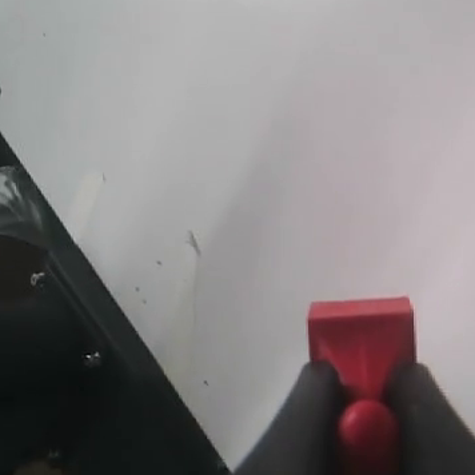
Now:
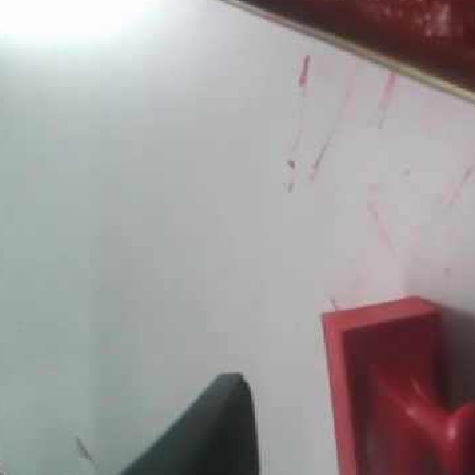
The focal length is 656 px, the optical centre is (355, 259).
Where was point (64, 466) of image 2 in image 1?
[161, 252]
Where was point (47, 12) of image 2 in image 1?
out of view
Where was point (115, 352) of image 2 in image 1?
[265, 175]
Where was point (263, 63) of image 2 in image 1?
out of view
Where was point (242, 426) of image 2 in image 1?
on the gripper
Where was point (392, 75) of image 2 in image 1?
out of view
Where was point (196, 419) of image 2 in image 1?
on the gripper
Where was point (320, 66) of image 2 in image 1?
out of view
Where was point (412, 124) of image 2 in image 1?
out of view
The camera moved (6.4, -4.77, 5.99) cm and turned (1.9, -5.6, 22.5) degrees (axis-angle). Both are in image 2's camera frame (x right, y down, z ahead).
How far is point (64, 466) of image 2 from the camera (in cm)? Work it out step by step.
Same point in image 1: (161, 252)
Lens distortion: small
Corrected for the turn = (161, 252) rotated by (-1.9, 5.6, -22.5) degrees = (243, 334)
Shift in x = 243 − 64 = 179 px
Pixels from centre = 243 − 355 = -112 px
Depth = (focal length × move right − pixels from centre × move ahead) / shift = (656 × 6.4 − (-112) × 5.99) / 179 = (4198.4 − (-670.88)) / 179 = 4869.28 / 179 = 27.2 cm
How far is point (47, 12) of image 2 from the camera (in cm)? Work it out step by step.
Same point in image 1: out of view, so can't triangulate
Depth ≈ 22.2 cm
